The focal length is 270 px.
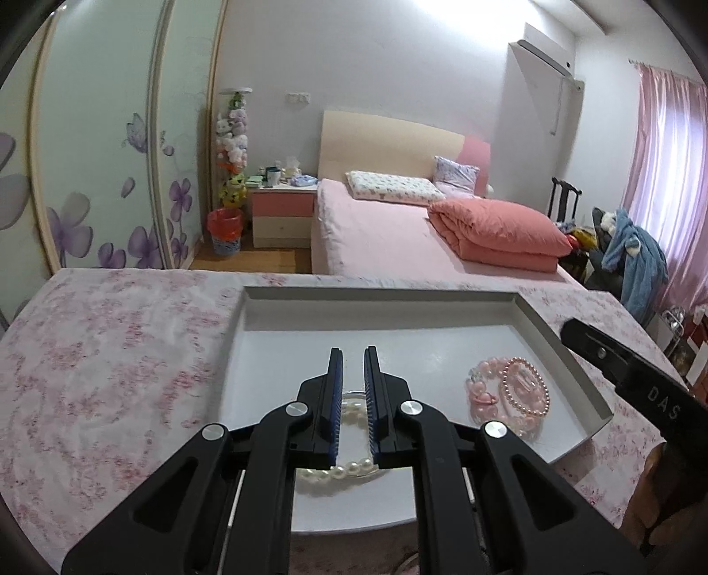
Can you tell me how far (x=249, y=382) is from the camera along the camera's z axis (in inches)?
7.73

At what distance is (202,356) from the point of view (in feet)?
0.686

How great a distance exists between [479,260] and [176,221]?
5.584 ft

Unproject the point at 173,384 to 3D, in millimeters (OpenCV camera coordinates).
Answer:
(-146, 79, 177)

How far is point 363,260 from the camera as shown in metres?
1.051

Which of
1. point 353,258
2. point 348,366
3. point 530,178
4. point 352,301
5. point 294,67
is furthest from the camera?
point 530,178

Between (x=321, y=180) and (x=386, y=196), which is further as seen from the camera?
(x=321, y=180)

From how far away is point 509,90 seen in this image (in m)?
1.723

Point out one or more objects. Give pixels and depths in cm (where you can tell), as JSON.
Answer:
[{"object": "counter", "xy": [111, 354]}, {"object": "pink bed", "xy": [376, 230], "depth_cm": 130.1}, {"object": "white tray", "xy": [571, 367], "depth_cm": 21.1}]

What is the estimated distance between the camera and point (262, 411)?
177mm

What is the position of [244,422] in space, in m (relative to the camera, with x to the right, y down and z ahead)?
(-0.077, 0.096, 0.166)

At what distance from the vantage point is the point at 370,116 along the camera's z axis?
1.769 meters

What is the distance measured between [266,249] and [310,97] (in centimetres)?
121.6

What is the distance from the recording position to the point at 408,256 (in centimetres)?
112.0

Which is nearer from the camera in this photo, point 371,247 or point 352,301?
point 352,301

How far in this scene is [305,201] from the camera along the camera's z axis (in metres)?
1.774

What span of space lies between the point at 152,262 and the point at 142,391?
1361 millimetres

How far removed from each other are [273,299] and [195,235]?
1.855 meters
